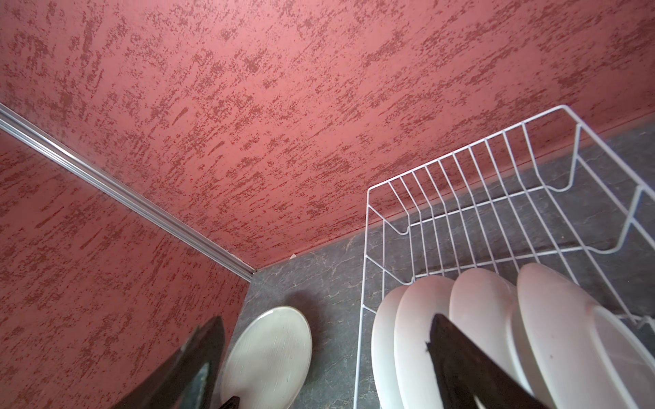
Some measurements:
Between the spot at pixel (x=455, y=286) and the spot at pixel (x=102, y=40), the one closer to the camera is the spot at pixel (x=455, y=286).
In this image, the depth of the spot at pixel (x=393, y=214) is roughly 58.6 cm.
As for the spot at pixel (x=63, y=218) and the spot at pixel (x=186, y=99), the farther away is the spot at pixel (x=63, y=218).
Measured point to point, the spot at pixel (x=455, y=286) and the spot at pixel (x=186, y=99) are 52.7 cm apart.
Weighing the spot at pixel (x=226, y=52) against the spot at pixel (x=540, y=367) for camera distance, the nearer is the spot at pixel (x=540, y=367).
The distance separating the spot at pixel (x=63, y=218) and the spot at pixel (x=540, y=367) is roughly 88.1 cm.
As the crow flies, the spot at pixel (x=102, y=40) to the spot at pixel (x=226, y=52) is 22.3 cm.
